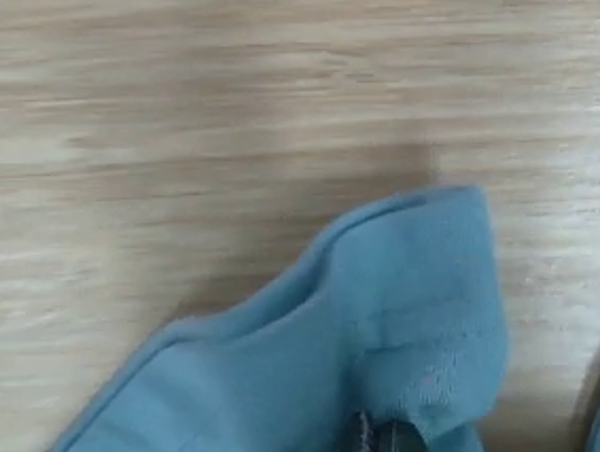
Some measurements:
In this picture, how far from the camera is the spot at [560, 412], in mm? 160 mm
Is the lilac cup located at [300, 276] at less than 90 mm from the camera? The camera can't see the lilac cup from here.
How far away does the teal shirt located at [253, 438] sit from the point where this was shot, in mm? 150 mm
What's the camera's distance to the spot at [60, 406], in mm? 166 mm
